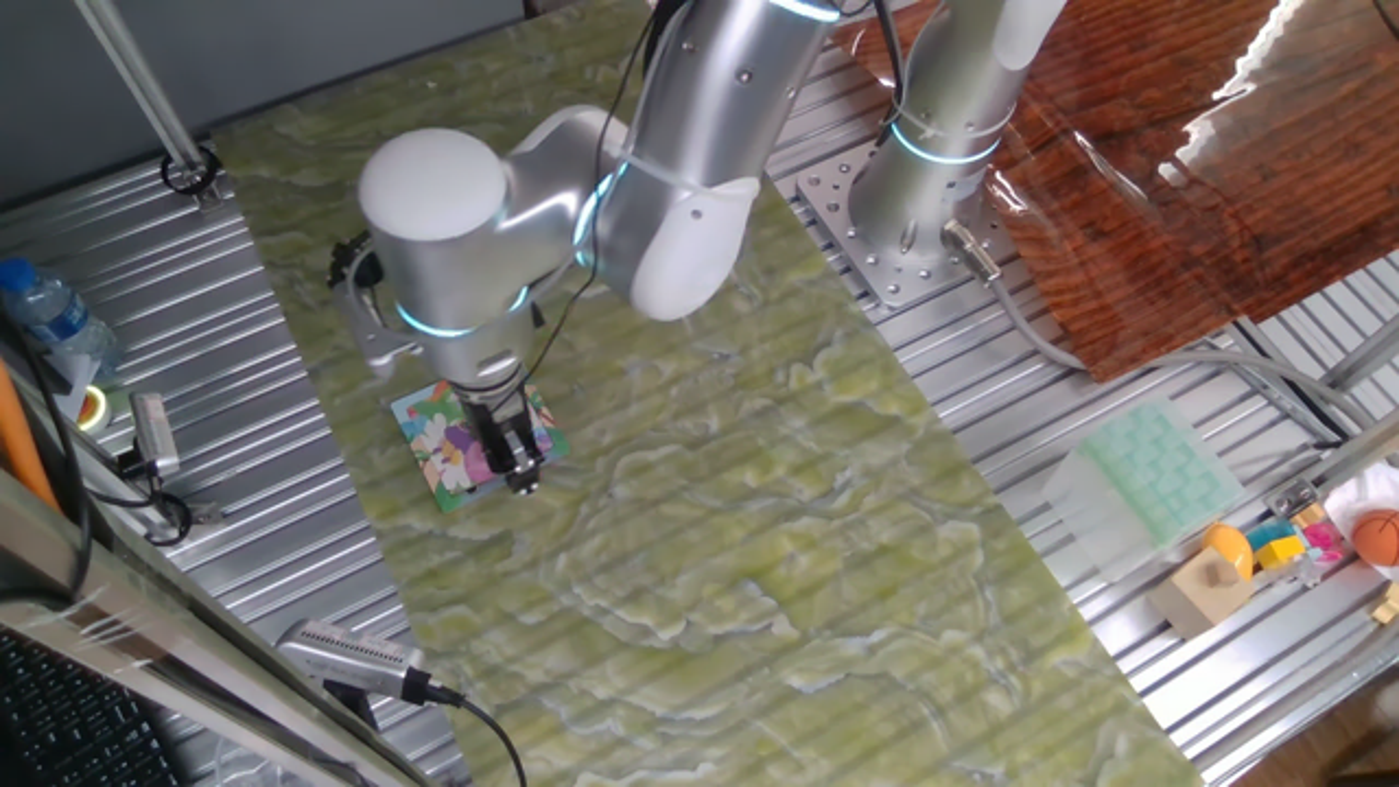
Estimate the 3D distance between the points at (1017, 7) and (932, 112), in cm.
16.5
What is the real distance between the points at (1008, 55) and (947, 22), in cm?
6.6
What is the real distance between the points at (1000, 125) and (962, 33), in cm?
13.8
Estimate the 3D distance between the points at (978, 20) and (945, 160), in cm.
18.4
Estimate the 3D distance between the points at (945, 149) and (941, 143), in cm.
1.0
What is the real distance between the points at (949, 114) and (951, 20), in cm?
10.3
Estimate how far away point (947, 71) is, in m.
0.989
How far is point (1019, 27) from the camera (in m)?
0.904
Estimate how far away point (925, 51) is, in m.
1.005
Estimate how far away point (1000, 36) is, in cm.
92.3
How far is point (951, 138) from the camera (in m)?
1.054
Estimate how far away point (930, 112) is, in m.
1.038
